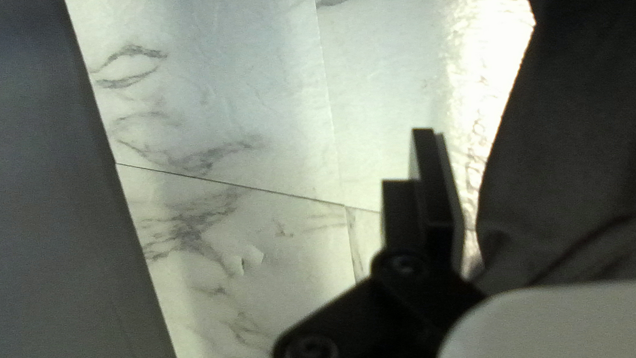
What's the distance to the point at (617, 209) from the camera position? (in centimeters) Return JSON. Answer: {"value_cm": 19.1}
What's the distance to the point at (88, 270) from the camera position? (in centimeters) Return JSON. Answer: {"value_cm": 38.8}
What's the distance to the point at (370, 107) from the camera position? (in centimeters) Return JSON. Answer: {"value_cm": 23.8}
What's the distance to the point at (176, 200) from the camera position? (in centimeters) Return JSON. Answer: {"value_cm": 33.8}
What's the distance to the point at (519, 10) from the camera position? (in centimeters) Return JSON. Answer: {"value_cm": 18.8}
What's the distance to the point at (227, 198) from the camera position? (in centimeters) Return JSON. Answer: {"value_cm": 31.2}
